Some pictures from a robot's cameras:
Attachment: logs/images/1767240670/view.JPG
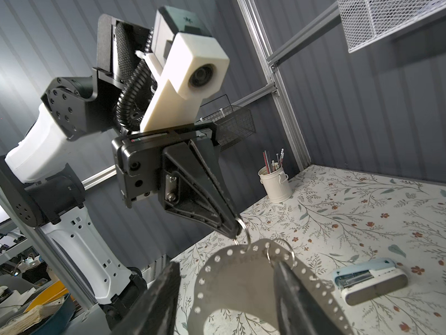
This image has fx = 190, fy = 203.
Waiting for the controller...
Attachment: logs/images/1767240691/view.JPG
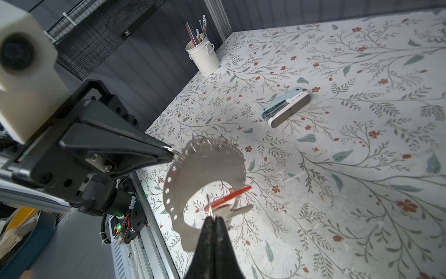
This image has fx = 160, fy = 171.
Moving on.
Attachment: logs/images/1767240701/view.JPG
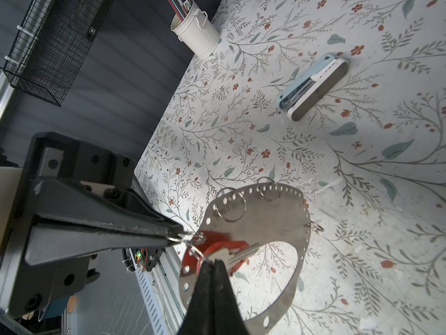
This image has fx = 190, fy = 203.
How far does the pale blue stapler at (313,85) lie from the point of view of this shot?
It's 0.29 metres away.

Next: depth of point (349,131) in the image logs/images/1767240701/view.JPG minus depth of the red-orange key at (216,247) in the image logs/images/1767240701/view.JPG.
Roughly 0.16 metres.

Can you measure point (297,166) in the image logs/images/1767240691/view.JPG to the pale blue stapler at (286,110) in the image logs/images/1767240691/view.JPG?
That's roughly 0.11 metres.

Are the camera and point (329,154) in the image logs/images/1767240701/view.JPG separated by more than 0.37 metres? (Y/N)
N

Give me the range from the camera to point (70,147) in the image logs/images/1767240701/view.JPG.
It's about 0.13 metres away.

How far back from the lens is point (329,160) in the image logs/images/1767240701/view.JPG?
Its depth is about 0.28 metres.

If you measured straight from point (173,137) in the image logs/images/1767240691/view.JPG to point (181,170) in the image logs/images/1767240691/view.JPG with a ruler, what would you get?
That's roughly 0.42 metres.

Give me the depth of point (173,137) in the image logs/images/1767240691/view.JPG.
Looks like 0.55 metres.

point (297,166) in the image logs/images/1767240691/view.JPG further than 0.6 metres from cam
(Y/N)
N

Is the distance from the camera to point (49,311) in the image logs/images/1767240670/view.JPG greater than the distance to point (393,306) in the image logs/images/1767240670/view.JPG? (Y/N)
Y

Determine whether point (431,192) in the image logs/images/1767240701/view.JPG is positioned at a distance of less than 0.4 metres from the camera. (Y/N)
Y

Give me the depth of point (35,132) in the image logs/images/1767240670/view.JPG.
Estimated at 0.28 metres.

